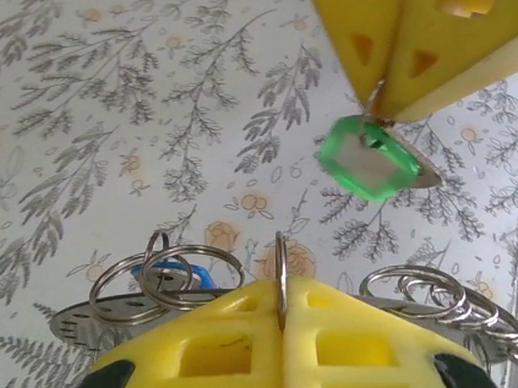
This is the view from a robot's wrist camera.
The straight-line distance between the gripper tips and the green key at pixel (366, 162) is 3.5 cm.
